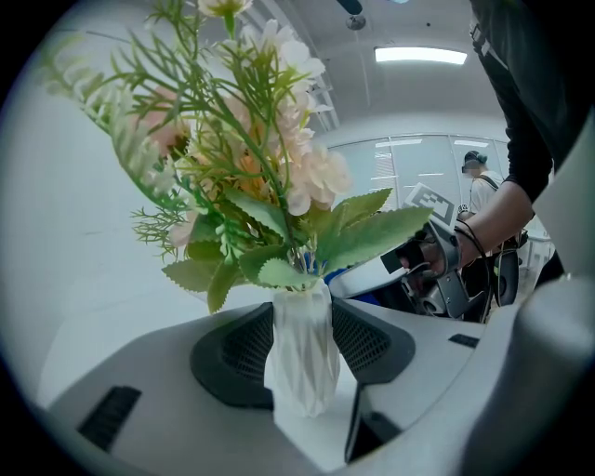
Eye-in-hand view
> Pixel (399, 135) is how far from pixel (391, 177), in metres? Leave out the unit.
0.724
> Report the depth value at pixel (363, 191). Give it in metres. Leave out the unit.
2.075
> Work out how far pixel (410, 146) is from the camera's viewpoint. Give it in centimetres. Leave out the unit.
164.1
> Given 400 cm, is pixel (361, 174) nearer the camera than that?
Yes
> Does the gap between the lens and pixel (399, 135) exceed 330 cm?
No
